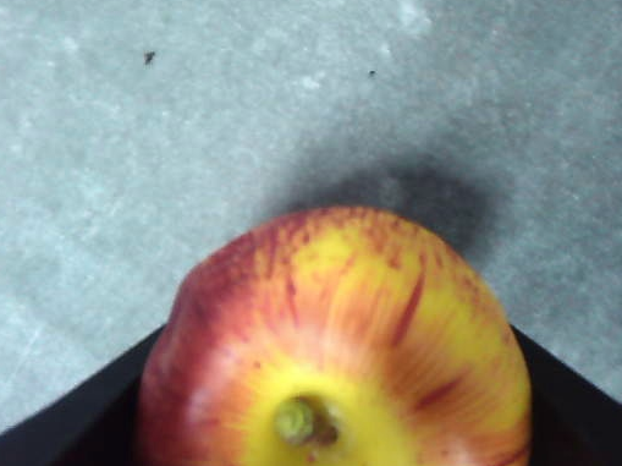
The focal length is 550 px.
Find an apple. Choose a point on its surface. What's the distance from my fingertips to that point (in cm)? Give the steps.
Where the fingertips would meet: pixel (333, 337), depth ≈ 12.3 cm
Apple: pixel (331, 365), depth ≈ 7.7 cm
Forward = object depth - fingertip depth = 7.7 - 12.3 = -4.6 cm
Right of the fingertips ≈ -0.1 cm
Down from the fingertips ≈ -0.7 cm
Straight-line distance = √(forward² + right² + down²) = √((-4.6)² + (-0.1)² + (-0.7)²) = 4.7 cm
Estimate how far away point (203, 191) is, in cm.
14.4
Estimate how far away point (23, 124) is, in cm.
14.6
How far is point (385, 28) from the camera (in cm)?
13.7
